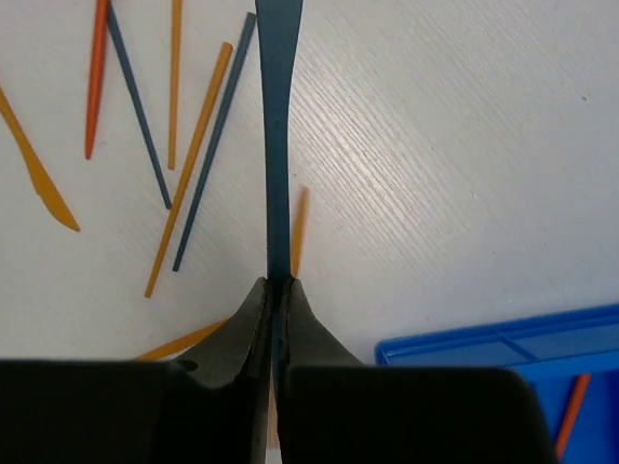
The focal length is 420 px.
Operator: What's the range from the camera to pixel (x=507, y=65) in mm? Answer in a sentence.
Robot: Its depth is about 301 millimetres.
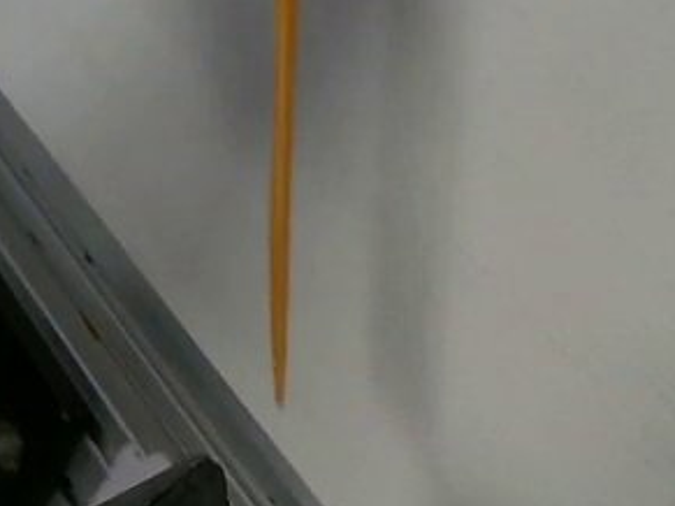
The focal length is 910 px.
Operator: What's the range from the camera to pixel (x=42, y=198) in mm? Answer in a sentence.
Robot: Its depth is about 412 millimetres.
